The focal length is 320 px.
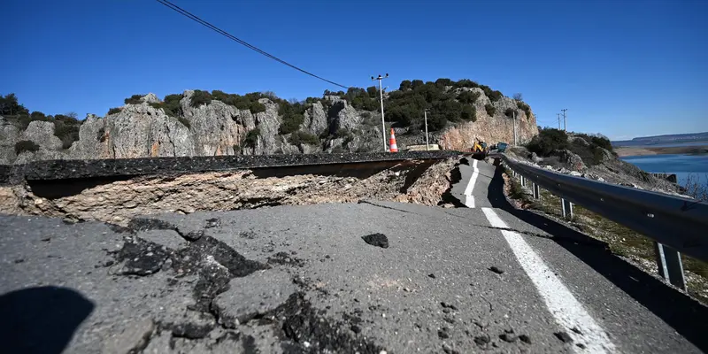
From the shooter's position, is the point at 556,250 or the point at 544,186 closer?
the point at 556,250

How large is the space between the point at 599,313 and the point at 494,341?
95 cm

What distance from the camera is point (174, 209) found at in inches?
108

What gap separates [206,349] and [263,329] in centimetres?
26

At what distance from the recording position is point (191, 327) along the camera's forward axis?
1.47 m

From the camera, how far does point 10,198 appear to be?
2094mm

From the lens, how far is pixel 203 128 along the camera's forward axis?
1767 inches

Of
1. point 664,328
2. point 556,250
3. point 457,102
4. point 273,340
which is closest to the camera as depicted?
point 273,340

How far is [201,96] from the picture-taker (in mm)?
47406

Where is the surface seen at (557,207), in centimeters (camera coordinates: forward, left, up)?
(670, -432, -65)

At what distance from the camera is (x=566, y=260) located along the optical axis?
3100mm

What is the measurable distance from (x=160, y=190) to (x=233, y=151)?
4744cm

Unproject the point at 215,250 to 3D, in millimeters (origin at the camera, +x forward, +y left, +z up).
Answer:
(2254, 987, -527)

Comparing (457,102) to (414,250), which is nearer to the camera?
(414,250)

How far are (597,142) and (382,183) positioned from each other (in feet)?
201

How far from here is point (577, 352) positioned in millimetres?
1640

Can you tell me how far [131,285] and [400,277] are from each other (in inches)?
65.2

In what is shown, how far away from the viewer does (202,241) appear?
2.35m

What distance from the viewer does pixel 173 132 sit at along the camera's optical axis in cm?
3684

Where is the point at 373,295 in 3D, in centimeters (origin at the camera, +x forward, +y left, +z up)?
(201, -12, -75)

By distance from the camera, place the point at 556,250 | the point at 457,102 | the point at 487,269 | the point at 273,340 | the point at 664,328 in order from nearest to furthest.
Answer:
the point at 273,340 → the point at 664,328 → the point at 487,269 → the point at 556,250 → the point at 457,102

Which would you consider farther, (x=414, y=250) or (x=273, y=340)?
(x=414, y=250)

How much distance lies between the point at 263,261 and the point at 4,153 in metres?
24.1
